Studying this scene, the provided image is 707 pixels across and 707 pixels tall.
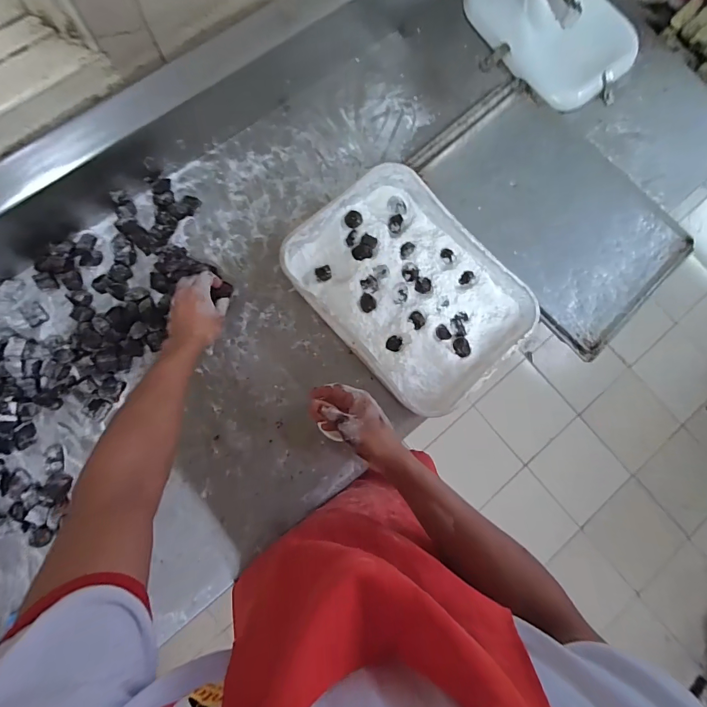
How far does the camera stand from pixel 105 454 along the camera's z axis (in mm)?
365

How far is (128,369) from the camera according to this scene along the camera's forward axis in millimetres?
661

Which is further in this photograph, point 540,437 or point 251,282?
point 540,437

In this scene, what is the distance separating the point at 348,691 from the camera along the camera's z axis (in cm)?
22.6

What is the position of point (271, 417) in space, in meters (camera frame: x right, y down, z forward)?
(-0.140, 0.109, 0.664)

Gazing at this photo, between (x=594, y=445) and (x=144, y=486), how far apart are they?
163.4 centimetres

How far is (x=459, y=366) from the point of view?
669 millimetres

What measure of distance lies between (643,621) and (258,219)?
5.941 feet

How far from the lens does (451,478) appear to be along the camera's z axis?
1.442m

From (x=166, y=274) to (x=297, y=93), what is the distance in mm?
442

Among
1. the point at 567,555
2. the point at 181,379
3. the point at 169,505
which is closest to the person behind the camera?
the point at 181,379

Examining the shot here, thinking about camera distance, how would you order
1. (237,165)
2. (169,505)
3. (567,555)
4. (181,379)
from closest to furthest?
1. (181,379)
2. (169,505)
3. (237,165)
4. (567,555)

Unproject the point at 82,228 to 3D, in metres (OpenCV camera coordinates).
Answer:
(-0.485, -0.223, 0.694)

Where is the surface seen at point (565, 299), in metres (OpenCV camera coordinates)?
(0.386, -0.098, 0.707)

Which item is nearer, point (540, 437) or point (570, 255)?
point (570, 255)

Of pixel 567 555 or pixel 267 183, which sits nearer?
pixel 267 183

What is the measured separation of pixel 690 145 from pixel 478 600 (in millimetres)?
1015

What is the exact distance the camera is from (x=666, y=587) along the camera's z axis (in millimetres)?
1408

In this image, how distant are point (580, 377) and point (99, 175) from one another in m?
1.630

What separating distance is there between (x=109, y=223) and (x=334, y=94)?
1.620ft

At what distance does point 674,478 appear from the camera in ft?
4.868

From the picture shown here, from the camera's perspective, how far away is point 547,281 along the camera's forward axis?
27.97 inches

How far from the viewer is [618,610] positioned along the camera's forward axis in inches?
54.01
